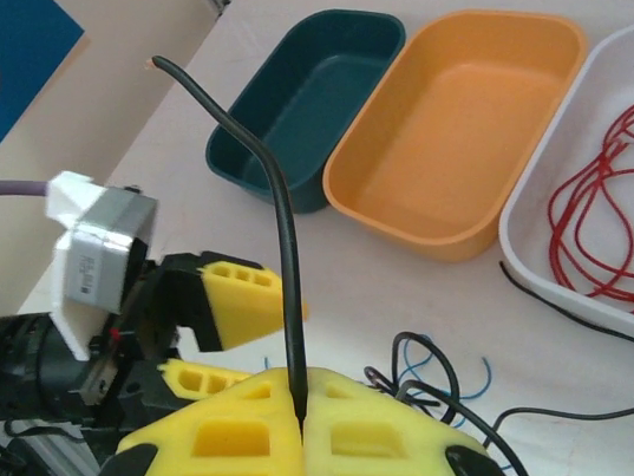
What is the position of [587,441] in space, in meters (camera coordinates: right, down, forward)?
(0.182, 0.137, 0.322)

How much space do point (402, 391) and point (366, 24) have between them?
39.7 centimetres

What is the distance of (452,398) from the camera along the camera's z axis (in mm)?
355

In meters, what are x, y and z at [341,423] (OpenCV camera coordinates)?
(0.004, 0.028, 0.072)

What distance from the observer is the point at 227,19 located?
0.758m

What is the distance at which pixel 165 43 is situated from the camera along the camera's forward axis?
787 millimetres

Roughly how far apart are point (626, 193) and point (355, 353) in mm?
257

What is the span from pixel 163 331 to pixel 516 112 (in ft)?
1.264

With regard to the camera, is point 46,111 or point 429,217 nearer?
point 429,217

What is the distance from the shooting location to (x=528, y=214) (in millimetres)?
382

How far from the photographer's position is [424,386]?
36.8cm

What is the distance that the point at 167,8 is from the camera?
0.770m

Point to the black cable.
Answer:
(275, 181)

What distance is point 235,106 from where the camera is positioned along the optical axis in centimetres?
53.4

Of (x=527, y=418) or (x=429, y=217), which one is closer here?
(x=527, y=418)

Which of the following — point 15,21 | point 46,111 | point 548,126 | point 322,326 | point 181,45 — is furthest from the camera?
point 181,45

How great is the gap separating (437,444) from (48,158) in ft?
2.471

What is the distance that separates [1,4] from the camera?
0.574 metres
